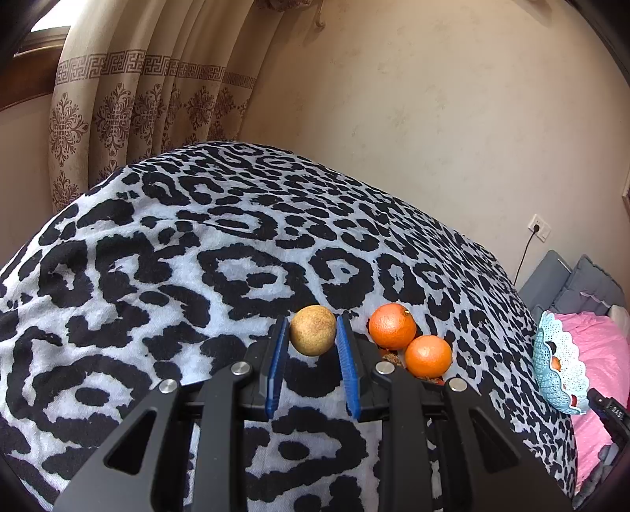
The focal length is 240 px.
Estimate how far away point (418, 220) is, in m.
0.455
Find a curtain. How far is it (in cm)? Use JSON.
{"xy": [138, 118], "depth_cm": 37.0}
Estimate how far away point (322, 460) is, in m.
0.103
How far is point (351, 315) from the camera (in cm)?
20.0
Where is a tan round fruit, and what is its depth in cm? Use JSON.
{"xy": [313, 330], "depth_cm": 11.9}
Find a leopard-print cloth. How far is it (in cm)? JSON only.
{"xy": [197, 276], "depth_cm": 16.8}
